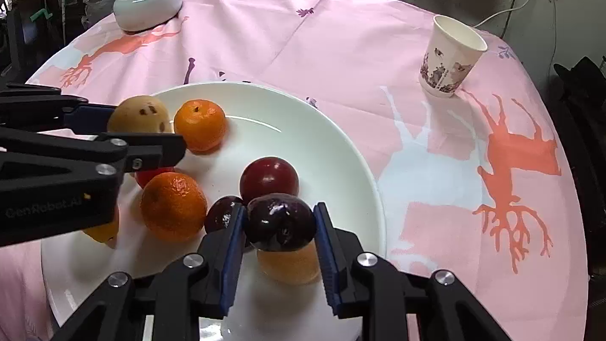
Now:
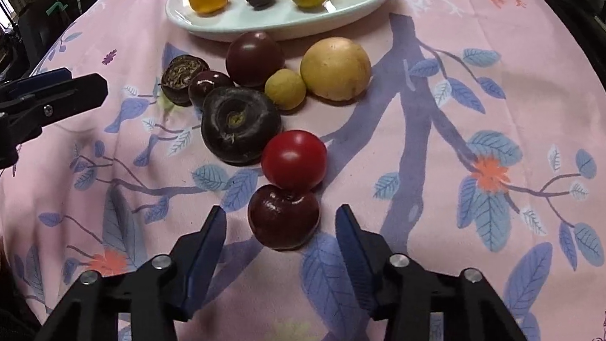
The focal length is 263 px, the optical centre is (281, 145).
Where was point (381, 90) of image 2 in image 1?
out of view
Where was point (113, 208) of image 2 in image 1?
out of view
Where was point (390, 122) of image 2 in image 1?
out of view
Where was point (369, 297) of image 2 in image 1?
on the gripper
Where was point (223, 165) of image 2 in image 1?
out of view
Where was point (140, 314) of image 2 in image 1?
on the gripper
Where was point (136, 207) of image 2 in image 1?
out of view
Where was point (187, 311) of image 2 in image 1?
on the gripper
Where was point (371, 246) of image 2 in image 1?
on the gripper
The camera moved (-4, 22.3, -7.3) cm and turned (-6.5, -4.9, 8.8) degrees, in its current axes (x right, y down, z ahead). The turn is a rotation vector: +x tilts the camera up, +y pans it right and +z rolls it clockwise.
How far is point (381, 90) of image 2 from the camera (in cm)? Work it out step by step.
Same point in image 1: out of view, so can't triangulate
Depth by eye ~ 16.6 cm
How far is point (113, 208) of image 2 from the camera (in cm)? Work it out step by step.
Same point in image 1: out of view, so can't triangulate
Depth by eye ~ 14.7 cm
